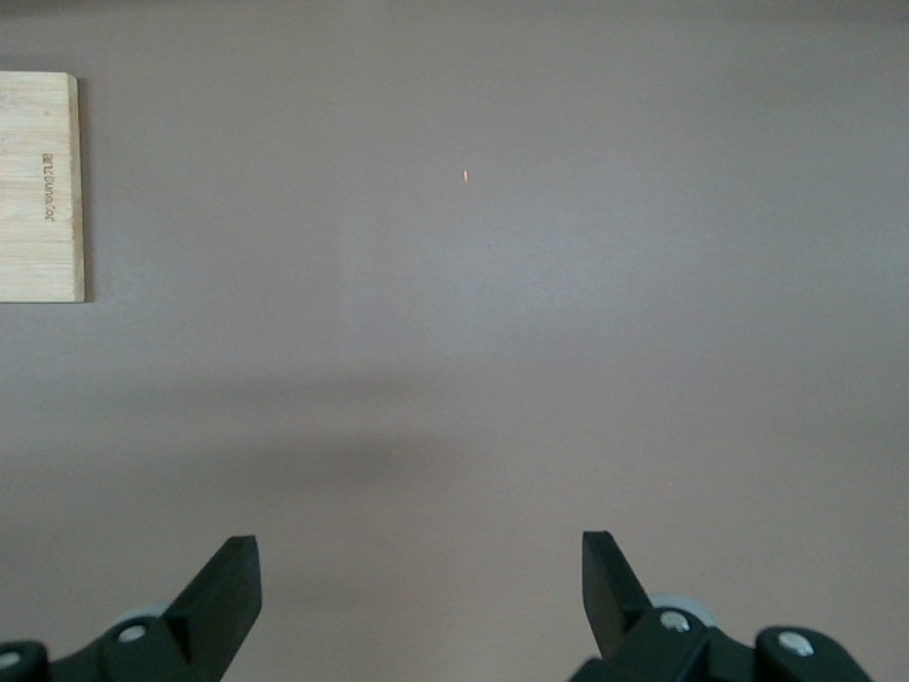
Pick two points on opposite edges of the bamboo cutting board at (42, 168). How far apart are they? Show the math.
Physical span ≈ 24.0 cm
Edge pixels: (42, 73), (42, 301)
Apparent span = 301 − 73 = 228 px
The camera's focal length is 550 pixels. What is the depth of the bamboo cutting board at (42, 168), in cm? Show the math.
Depth = focal length × physical span ÷ apparent span = 550 × 24.0 ÷ 228 = 57.9 cm
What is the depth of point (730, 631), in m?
0.631
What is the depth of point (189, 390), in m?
0.608
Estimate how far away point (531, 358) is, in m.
0.612
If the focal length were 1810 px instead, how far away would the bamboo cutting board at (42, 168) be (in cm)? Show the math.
Depth = focal length × physical span ÷ apparent span = 1810 × 24.0 ÷ 228 = 190.5 cm
